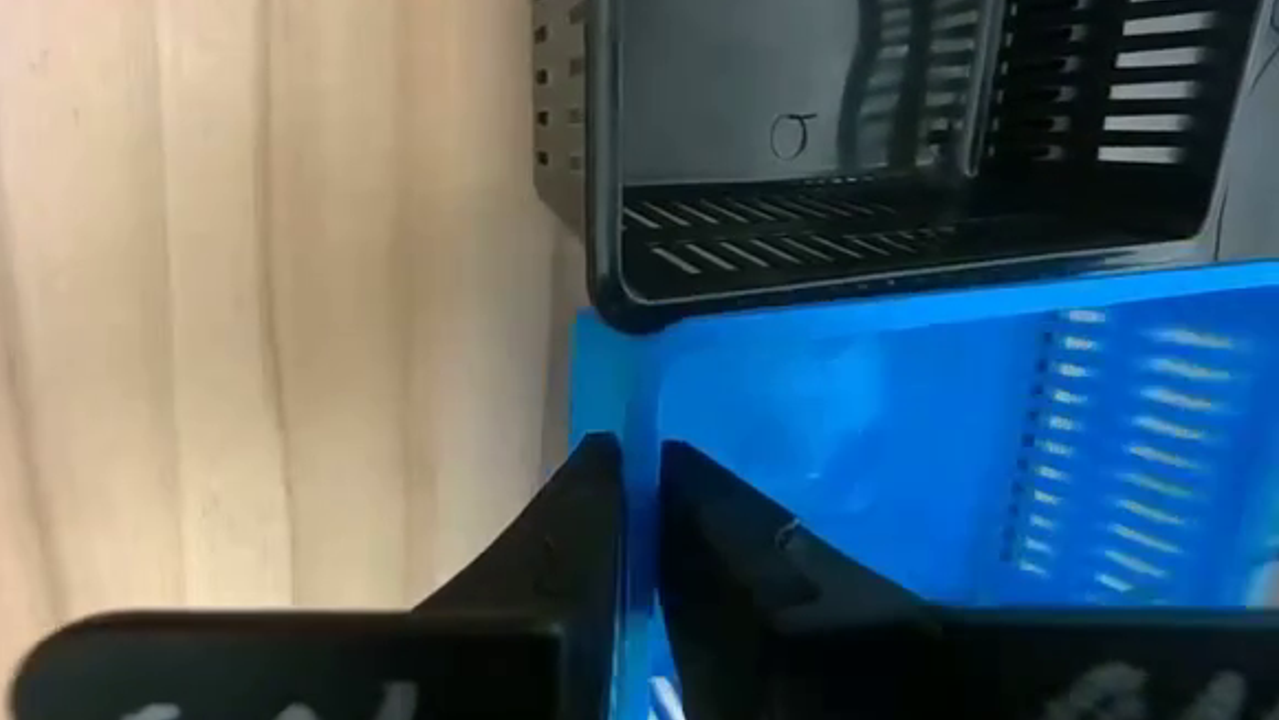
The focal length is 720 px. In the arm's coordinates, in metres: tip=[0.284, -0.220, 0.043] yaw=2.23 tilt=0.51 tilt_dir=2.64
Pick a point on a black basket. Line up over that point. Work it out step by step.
Black basket: pixel (857, 113)
Where the gripper would land: (496, 376)
Error right in the image ≈ 0.083 m
Error up in the image ≈ 0.061 m
Image right, in the arm's axes = (cos(yaw), sin(yaw)) = (cos(2.23), sin(2.23)) = (-0.612, 0.790)
Image up, in the arm's axes = (-sin(yaw), cos(yaw)) = (-0.790, -0.612)
Move = error right × image right + error up × image up = 0.083 × (-0.612, 0.790) + 0.061 × (-0.790, -0.612) = (-0.099, 0.028) m
Target = tip + move = (0.284, -0.220) + (-0.099, 0.028) = (0.185, -0.192) m
Distance to move = √((-0.099)² + 0.028²) = 0.103 m
Already lined up (within 0.02 m)? 0.103 ≥ 0.02, so no
